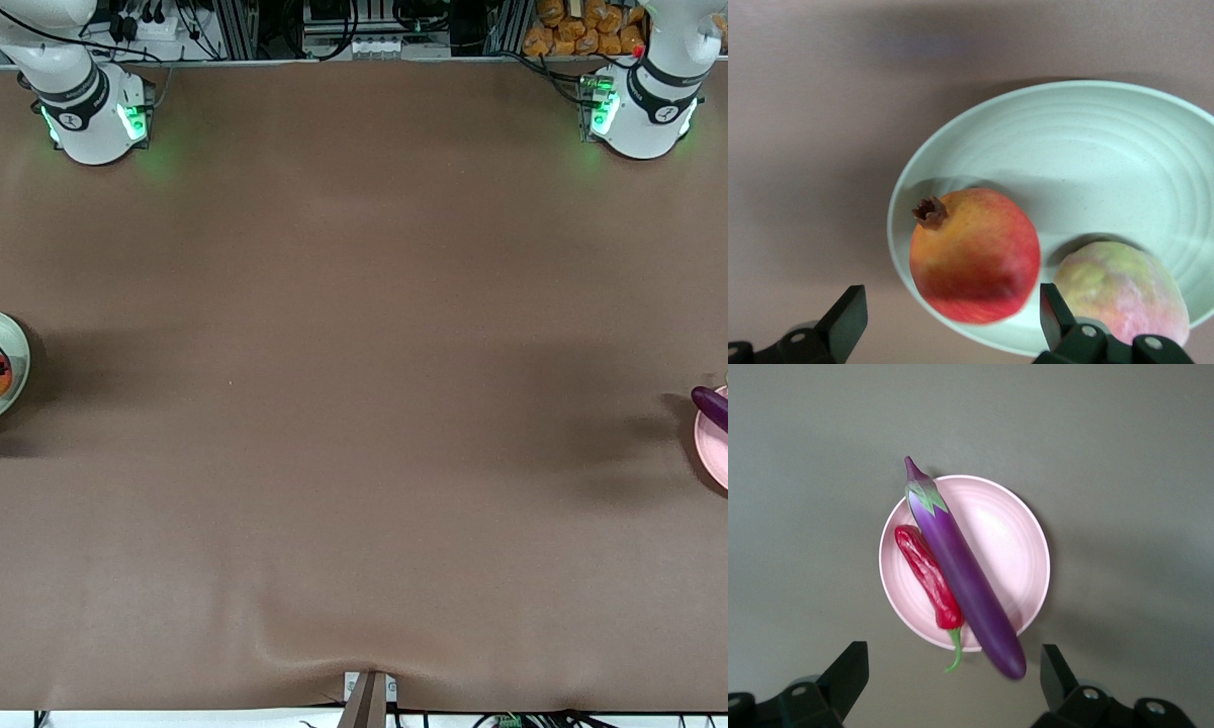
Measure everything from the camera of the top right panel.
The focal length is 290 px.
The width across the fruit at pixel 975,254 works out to 7.0cm.
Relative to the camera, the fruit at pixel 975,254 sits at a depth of 13.9cm.
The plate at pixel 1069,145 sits 17.0cm from the camera.
